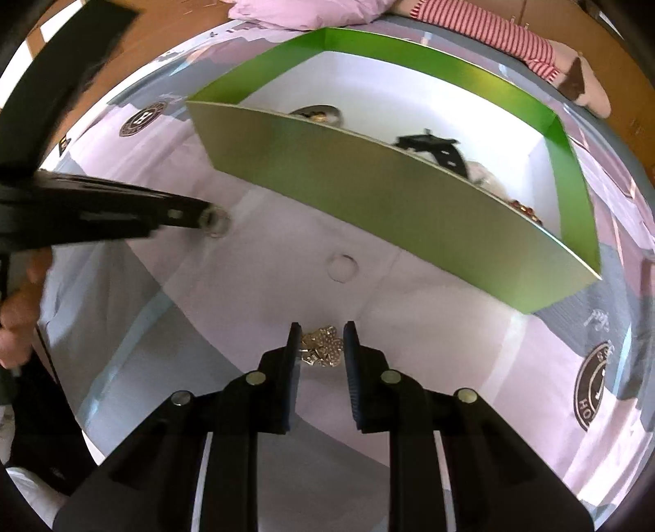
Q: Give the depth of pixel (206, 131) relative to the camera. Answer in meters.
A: Pixel (206, 131) is at a depth of 0.144m.
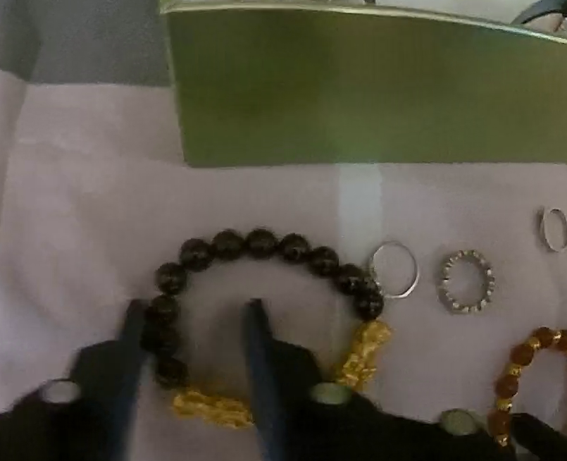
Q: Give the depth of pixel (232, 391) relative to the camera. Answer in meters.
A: Pixel (232, 391) is at a depth of 0.120m.
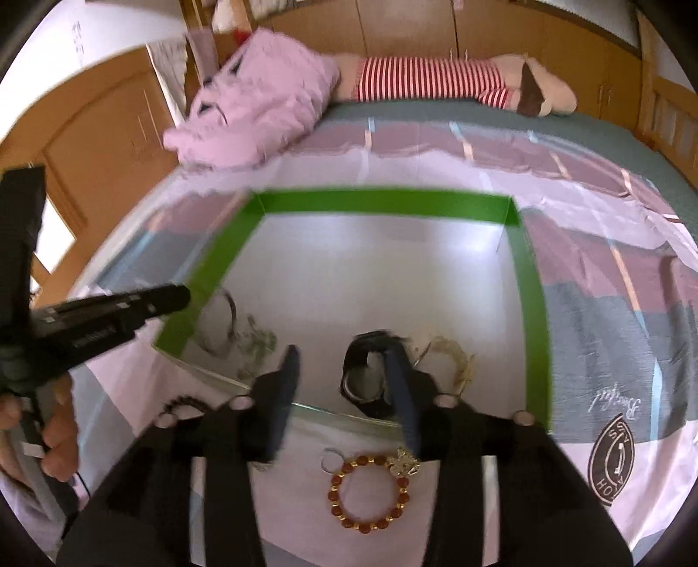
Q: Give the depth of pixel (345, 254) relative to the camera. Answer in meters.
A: Pixel (345, 254) is at a depth of 0.287m.
